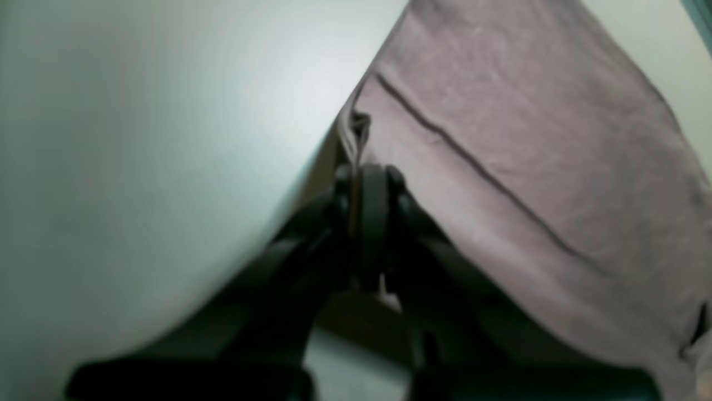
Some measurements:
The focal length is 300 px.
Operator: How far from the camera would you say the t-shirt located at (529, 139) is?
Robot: Approximately 239 millimeters.
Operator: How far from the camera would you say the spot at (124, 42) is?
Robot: Approximately 159 millimeters.
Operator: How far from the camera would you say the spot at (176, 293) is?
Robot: Approximately 158 millimeters.
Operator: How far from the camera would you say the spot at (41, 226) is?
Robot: Approximately 141 millimeters.
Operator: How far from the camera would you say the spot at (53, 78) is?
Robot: Approximately 147 millimeters.
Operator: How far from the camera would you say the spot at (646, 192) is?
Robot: Approximately 284 millimeters.
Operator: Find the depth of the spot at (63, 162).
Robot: Approximately 146 millimeters.
